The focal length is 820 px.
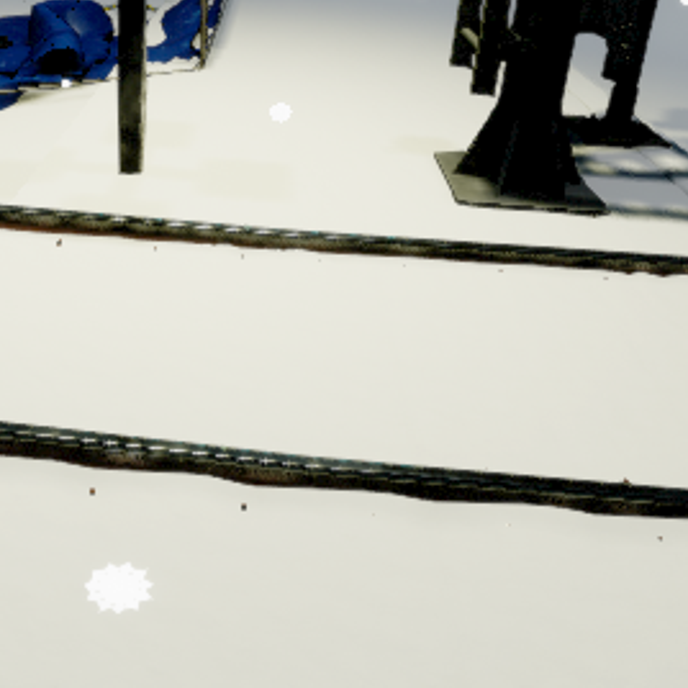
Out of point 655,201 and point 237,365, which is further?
point 655,201

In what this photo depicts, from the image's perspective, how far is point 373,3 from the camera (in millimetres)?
13102

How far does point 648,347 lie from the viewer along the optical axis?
16.0 feet

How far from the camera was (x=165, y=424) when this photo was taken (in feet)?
12.3

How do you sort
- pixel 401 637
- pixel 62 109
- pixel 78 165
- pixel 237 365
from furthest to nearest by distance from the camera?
pixel 62 109, pixel 78 165, pixel 237 365, pixel 401 637

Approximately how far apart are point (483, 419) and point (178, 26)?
26.1 ft

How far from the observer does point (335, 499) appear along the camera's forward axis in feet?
11.6

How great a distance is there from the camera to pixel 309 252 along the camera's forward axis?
17.3ft

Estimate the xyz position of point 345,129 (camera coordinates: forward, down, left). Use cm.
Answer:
(745, -196, -1)

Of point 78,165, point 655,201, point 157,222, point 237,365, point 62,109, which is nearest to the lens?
point 237,365

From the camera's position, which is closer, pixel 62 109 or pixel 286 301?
pixel 286 301

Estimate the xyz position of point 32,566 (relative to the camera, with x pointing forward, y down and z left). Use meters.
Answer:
(3.00, 0.78, 1.12)

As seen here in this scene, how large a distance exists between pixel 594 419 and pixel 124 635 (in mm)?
2389

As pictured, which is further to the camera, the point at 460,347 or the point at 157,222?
the point at 157,222

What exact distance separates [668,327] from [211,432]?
272 centimetres

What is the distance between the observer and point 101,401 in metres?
3.79

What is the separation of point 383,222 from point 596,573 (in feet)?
9.53

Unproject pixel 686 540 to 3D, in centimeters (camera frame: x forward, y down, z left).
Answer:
(369, 68, -123)

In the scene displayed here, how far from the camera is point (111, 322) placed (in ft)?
14.2

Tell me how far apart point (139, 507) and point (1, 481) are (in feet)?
1.88

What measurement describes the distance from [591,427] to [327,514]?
141 cm

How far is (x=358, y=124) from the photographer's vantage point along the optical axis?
25.0 feet

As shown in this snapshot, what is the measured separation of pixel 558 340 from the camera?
15.7 ft
